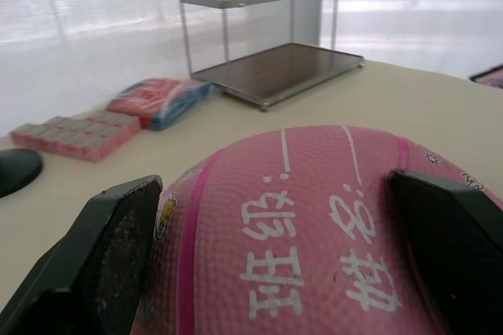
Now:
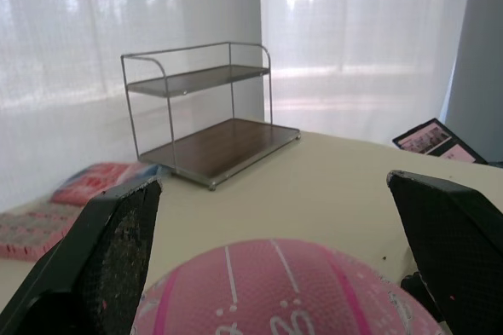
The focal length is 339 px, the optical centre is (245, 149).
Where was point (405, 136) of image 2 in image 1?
[485, 74]
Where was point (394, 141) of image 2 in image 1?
[471, 78]
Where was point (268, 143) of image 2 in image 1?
[328, 68]
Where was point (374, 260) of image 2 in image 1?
hidden
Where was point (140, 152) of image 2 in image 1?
[193, 70]
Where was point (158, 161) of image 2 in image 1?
[211, 79]
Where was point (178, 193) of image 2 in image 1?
[229, 111]
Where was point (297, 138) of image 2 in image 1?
[361, 66]
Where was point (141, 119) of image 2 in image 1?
[195, 37]
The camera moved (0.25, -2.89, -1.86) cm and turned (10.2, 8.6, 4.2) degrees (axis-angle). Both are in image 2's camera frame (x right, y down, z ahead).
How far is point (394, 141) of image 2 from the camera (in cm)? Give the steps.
In image 1: (471, 78)
Lens distortion: small
With the camera's turn undone = (471, 78) rotated by (-10.2, -8.6, -4.2) degrees = (397, 130)
Shift in y = 130 - 141 = -11 px
Pixels from centre = 130 - 149 = -19 px
Depth = (focal length * move down - pixels from centre * move ahead) / shift = (339 * (-2.89) - (-19) * (-1.86)) / (-11) = (-979.71 - 35.34) / (-11) = -1015.05 / (-11) = 92.3 cm
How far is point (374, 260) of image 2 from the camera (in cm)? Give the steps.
In image 1: hidden, so can't triangulate
Depth ≈ 34.9 cm
